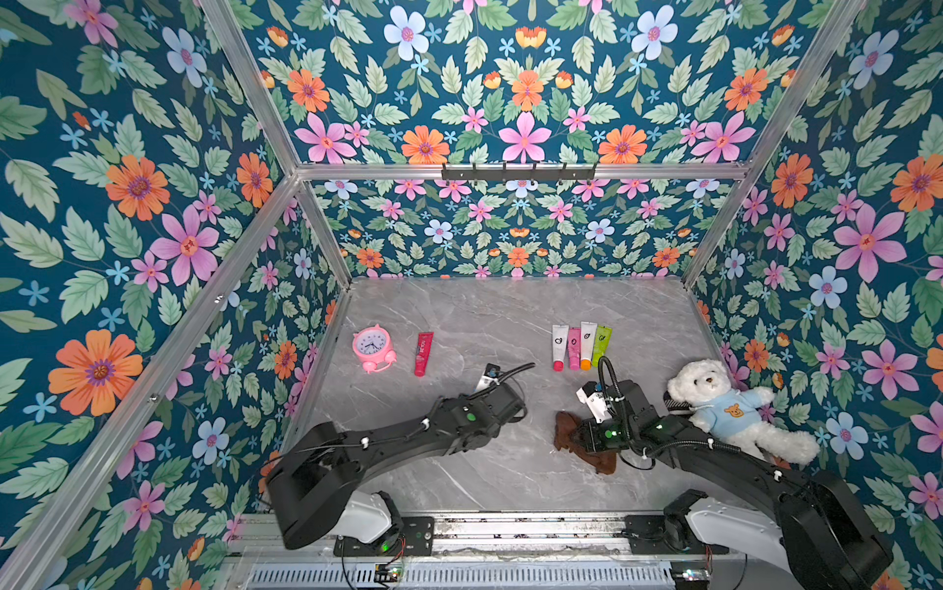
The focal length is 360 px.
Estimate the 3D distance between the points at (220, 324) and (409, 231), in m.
0.547
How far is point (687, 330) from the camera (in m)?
1.088
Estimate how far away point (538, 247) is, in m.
1.168
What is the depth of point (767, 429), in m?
0.822
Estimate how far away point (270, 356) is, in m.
0.889
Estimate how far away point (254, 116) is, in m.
0.818
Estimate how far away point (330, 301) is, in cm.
119.4
